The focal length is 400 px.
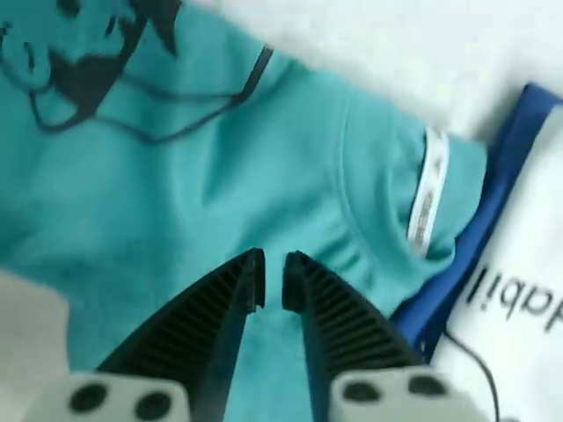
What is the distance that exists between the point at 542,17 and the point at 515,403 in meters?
0.175

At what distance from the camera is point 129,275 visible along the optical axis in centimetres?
19.2

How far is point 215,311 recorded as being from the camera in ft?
0.346

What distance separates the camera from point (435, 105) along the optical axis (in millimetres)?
179

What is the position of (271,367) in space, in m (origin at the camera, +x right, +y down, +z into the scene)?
(-0.010, 0.083, 0.210)

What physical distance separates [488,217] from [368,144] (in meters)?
0.063

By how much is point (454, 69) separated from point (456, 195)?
58mm

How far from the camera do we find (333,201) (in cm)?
16.8

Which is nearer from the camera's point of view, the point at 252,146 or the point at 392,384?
the point at 392,384

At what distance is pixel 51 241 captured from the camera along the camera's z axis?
0.610ft

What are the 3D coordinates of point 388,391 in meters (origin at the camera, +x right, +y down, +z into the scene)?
(0.018, 0.033, 0.074)

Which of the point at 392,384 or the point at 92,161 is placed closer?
the point at 392,384

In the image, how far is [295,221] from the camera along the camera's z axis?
173mm

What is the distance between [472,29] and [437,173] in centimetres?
6.7

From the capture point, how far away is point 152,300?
194 millimetres

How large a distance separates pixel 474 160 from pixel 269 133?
84 millimetres

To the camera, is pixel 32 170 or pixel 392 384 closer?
pixel 392 384

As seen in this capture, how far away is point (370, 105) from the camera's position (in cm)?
15.7

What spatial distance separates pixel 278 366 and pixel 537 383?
0.124 meters

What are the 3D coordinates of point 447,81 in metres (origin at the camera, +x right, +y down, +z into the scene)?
(0.069, -0.058, 0.176)

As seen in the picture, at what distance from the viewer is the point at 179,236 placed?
182 millimetres
